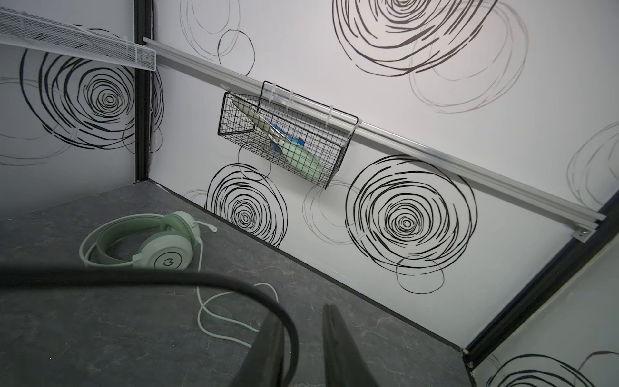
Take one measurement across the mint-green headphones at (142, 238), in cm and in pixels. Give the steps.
Actual size ≈ 27.0 cm
Endpoints: (86, 237), (201, 240)
Size in pixels = √((201 - 86)² + (240 - 237)²) = 115 px
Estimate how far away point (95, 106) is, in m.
0.62
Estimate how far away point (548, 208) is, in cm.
44.7
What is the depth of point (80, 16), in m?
0.52
